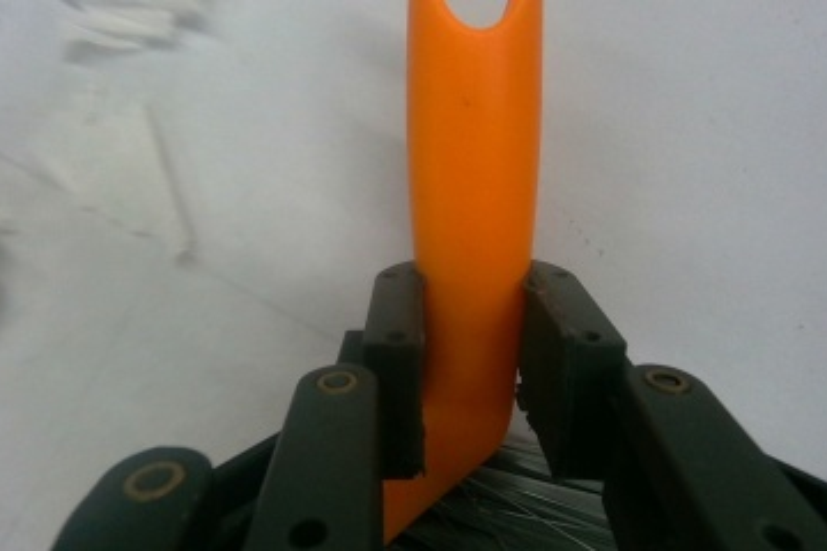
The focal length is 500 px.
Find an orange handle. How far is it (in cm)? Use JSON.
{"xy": [472, 65], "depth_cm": 7.9}
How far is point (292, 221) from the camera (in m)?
0.14
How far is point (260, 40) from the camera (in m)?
0.15
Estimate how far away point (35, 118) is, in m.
0.15
